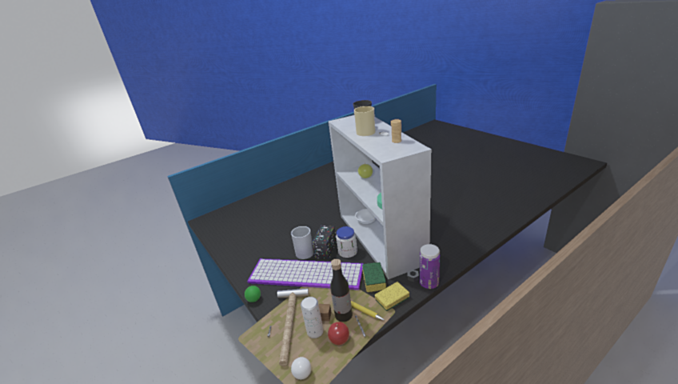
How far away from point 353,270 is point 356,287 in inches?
3.48

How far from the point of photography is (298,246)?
4.783 feet

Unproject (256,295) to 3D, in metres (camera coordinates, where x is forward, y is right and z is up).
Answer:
(1.286, -0.294, -0.368)

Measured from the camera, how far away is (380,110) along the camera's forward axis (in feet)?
7.788

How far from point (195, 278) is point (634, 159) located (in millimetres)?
2689

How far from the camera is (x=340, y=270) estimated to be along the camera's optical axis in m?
1.107

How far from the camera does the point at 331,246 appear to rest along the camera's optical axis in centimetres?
150.0

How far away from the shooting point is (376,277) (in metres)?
1.299

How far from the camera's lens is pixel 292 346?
3.713ft

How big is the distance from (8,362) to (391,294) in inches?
91.38

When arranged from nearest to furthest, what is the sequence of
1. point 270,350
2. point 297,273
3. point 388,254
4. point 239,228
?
point 270,350 → point 388,254 → point 297,273 → point 239,228

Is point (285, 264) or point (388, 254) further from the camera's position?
point (285, 264)

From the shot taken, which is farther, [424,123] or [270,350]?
[424,123]

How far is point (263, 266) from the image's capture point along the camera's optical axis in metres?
1.456

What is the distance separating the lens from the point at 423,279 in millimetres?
1260

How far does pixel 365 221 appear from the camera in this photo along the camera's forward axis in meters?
1.591

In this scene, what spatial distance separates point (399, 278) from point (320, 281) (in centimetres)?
29.3

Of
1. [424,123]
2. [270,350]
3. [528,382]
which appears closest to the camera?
[528,382]

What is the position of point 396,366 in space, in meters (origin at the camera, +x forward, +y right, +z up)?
(1.787, 0.286, -0.863)

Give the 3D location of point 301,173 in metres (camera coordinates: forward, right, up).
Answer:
(2.172, -0.223, 0.113)

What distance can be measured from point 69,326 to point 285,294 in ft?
6.044

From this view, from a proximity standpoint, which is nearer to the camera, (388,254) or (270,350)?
(270,350)

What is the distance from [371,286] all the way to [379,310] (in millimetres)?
94
